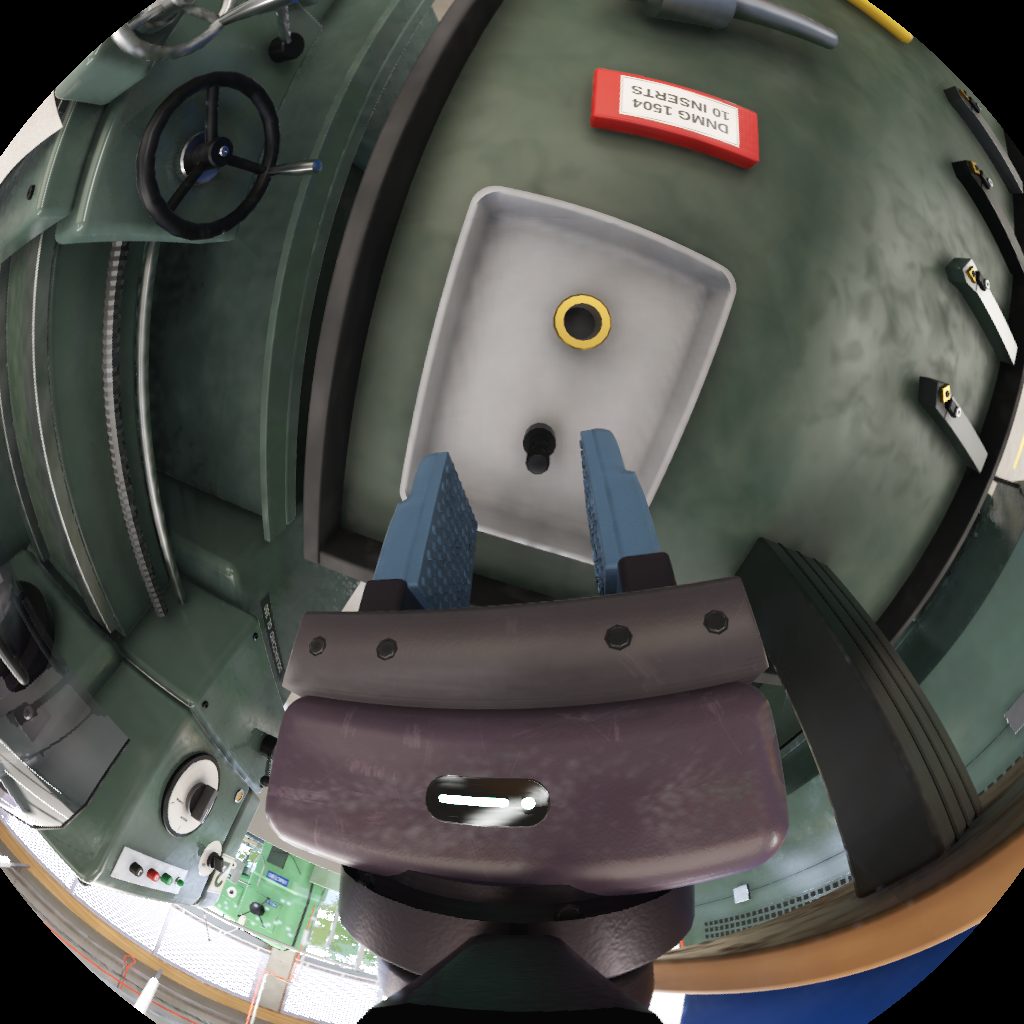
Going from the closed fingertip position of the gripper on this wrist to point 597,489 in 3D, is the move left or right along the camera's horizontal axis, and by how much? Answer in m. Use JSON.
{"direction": "right", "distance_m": 0.018}

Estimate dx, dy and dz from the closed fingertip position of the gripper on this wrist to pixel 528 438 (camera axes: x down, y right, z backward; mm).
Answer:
(-25, 4, -45)

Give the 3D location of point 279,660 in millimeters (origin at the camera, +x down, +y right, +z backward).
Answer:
(370, -579, -760)

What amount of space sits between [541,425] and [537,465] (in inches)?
1.41

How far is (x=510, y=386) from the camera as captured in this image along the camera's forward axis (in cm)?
17.5

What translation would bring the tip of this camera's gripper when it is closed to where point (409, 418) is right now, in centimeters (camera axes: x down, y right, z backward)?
(-4.0, -5.8, -6.0)

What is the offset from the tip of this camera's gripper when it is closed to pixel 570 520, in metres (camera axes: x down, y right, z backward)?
(0.015, 0.028, -0.073)

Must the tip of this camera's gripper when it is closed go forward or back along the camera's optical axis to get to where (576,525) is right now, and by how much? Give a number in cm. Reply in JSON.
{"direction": "forward", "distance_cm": 7.3}

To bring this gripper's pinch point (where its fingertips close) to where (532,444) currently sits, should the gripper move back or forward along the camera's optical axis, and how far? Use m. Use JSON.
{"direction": "forward", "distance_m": 0.031}

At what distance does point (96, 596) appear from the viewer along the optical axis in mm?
301

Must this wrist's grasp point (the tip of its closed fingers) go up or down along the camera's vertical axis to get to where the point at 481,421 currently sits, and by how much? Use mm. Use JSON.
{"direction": "up", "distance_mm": 35}

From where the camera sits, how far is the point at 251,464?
0.601m

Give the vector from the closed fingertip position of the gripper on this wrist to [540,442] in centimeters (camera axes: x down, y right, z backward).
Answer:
(-2.0, 0.8, -3.1)

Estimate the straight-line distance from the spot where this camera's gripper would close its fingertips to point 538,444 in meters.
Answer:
0.035

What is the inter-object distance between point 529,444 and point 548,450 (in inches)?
0.46

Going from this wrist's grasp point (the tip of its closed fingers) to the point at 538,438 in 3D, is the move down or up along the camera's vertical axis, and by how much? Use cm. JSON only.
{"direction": "up", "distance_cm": 2.3}

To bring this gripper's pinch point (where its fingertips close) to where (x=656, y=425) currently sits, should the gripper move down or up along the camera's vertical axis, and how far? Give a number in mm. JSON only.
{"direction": "up", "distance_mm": 32}

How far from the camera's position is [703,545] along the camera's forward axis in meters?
0.208

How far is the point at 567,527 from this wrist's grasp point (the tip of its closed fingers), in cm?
7.9
